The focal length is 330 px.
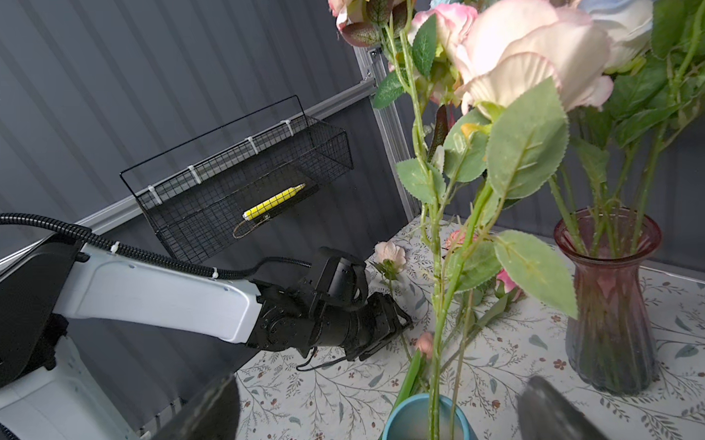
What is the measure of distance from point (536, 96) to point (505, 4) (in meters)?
0.06

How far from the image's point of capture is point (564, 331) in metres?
0.51

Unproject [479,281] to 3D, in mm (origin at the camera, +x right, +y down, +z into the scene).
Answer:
(85, 38, 217)

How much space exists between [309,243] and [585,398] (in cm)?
63.3

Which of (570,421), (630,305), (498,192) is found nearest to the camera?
(570,421)

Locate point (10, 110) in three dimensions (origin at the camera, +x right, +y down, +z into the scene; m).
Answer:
(-0.519, -0.157, 0.553)

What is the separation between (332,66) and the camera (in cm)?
83.0

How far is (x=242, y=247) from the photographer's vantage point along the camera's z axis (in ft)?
2.56

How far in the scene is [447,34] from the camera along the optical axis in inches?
8.50

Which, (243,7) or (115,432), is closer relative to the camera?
(115,432)

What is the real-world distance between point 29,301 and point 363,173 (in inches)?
28.61

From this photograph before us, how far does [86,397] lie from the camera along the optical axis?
0.35 metres

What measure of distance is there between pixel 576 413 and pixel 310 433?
1.866 ft

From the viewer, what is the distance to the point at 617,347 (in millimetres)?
368

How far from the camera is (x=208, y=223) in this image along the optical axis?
2.310ft

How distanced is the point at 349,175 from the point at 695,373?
0.74 metres

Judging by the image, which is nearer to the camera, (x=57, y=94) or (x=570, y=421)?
(x=570, y=421)

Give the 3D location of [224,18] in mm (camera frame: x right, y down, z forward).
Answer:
(-256, -382, 687)

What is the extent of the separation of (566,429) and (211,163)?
71.8 centimetres

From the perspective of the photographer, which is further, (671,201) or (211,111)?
(211,111)

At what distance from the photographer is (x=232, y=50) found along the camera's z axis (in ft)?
2.31

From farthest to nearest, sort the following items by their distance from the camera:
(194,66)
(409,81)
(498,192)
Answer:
(194,66), (409,81), (498,192)

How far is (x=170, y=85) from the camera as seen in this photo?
0.66 m
